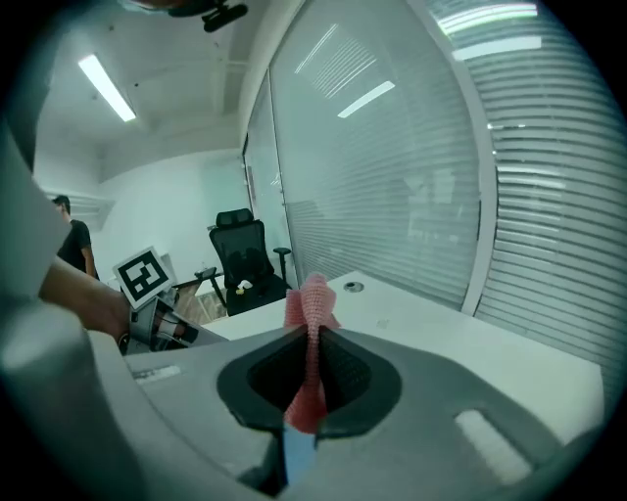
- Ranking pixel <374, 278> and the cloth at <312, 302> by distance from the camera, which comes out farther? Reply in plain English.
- Farther: pixel <374, 278>
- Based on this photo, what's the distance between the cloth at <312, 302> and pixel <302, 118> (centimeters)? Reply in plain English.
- 92.4 centimetres
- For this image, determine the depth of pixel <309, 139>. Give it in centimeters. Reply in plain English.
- Depth: 64.1 centimetres.
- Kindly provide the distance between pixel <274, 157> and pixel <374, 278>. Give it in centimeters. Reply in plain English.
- It's about 115.1 centimetres.
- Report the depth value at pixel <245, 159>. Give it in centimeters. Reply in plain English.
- Approximately 249.0 centimetres.
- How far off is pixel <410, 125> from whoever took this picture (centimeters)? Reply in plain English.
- Around 27.2 centimetres.
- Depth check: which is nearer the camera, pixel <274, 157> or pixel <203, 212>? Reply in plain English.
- Going with pixel <274, 157>.
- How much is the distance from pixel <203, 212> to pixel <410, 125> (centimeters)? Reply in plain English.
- About 309.0 centimetres.
